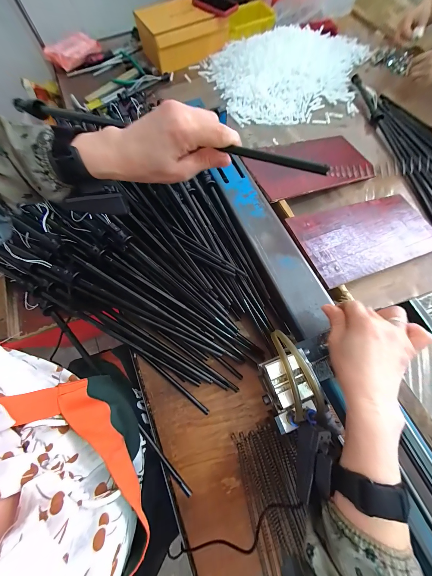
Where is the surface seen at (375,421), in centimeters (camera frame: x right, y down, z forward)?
(14.9, 12.5, 19.0)

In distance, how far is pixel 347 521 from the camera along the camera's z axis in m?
0.180

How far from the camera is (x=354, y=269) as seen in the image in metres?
0.396

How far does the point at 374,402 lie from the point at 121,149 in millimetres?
364

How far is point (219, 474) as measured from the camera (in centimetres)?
34.0

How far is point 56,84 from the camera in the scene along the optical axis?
2.778 feet

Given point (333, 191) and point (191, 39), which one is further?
point (191, 39)

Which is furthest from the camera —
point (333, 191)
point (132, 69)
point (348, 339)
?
point (132, 69)

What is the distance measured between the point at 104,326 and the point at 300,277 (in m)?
0.400

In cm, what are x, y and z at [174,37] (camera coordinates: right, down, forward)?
(-13.7, -82.1, 66.4)

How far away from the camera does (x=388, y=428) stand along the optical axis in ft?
0.616

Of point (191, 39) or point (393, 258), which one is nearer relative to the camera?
point (393, 258)

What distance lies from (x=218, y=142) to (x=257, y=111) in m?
0.599

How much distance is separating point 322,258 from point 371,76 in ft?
2.712

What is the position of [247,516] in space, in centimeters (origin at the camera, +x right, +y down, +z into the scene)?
(5.0, 36.2, 32.1)

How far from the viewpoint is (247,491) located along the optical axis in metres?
0.333

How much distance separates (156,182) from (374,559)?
0.396 meters

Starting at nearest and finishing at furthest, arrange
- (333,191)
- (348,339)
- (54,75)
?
(348,339), (333,191), (54,75)

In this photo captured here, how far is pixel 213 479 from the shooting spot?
0.338 m

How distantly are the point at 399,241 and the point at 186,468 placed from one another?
0.623 meters

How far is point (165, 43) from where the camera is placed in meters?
0.684

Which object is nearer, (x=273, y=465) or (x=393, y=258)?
(x=273, y=465)

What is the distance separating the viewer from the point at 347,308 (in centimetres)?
26.2
